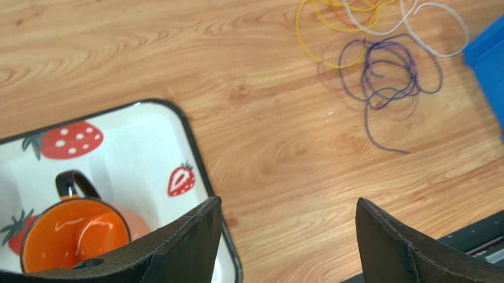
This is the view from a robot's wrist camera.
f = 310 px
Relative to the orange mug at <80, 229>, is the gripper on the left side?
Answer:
No.
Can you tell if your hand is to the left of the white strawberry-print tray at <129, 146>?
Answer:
No.
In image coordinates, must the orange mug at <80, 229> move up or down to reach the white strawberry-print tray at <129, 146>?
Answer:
Up.
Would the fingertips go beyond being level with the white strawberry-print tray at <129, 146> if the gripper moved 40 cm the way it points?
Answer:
Yes.
